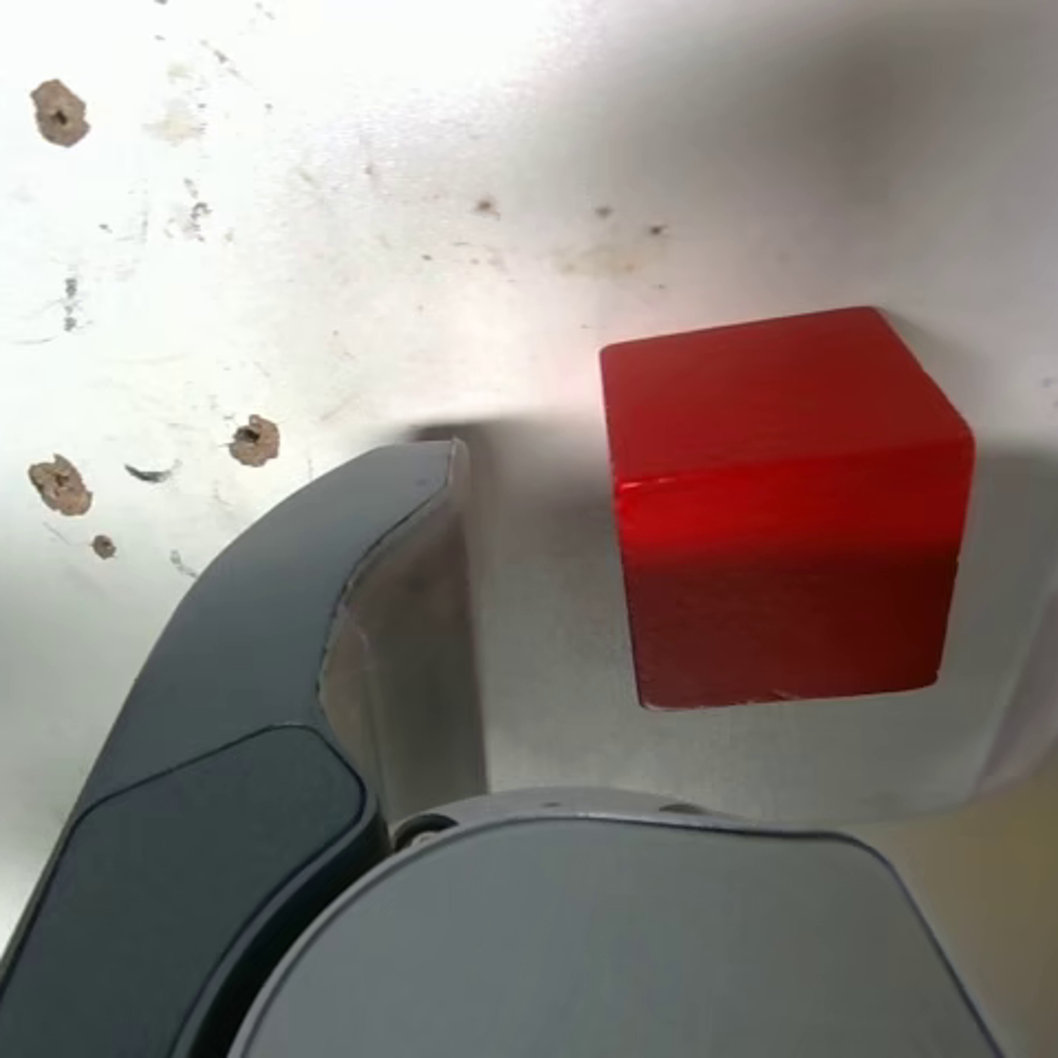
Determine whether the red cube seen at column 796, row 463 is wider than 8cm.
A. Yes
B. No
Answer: B
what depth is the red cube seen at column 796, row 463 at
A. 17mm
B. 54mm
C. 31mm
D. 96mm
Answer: D
